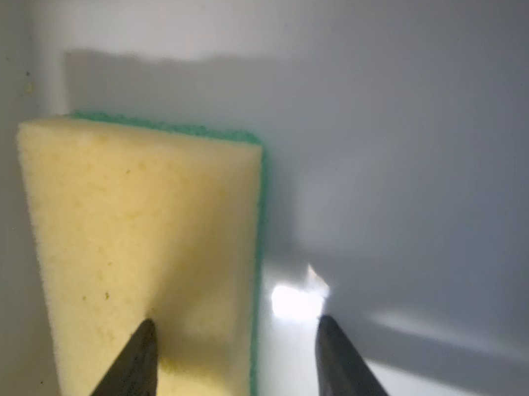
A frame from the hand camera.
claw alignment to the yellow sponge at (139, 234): left by 2 cm; up by 3 cm
